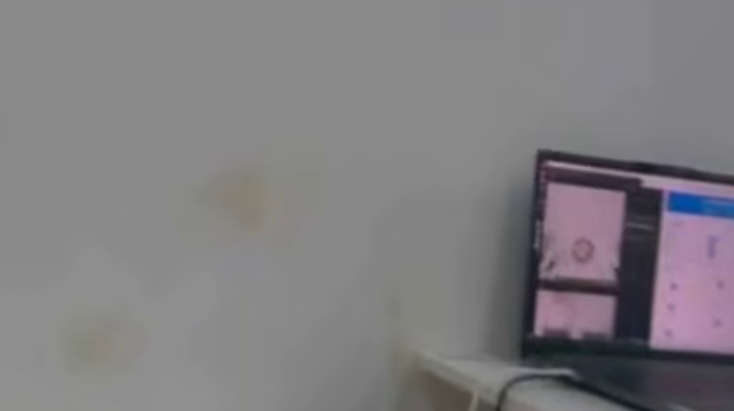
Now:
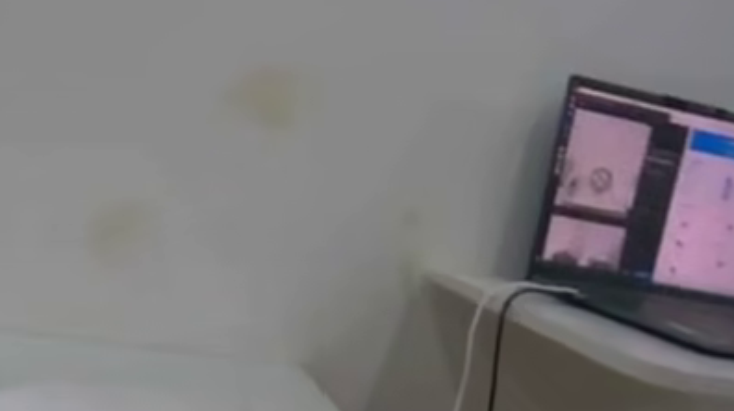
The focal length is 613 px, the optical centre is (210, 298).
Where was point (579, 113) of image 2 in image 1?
[551, 187]
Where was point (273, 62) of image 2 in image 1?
[238, 163]
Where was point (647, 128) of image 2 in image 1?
[622, 195]
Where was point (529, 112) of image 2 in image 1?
[501, 188]
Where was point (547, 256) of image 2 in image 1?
[539, 332]
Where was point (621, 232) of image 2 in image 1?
[611, 300]
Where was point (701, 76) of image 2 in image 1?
[667, 138]
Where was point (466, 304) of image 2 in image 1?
[460, 392]
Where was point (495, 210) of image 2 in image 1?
[480, 287]
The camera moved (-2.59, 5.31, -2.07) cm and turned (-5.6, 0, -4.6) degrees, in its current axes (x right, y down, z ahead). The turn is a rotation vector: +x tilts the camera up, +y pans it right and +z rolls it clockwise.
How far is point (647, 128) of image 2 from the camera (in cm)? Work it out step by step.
In image 1: (622, 195)
Lens distortion: small
With the camera's turn undone = (622, 195) rotated by (5.6, 0, 4.6) degrees = (639, 167)
Disparity in y = 167 − 128 = 39 px
Pixels from centre = 167 − 298 = -131 px
Depth = (focal length × move down − pixels from centre × move ahead) ÷ disparity = (613 × 5.31 − (-131) × (-2.07)) ÷ 39 = (3255.03 − 271.17) ÷ 39 = 2983.86 ÷ 39 = 76.5 cm
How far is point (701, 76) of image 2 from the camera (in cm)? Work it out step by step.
In image 1: (667, 138)
Lens distortion: too large to triangulate
Depth by eye ≈ 79.0 cm
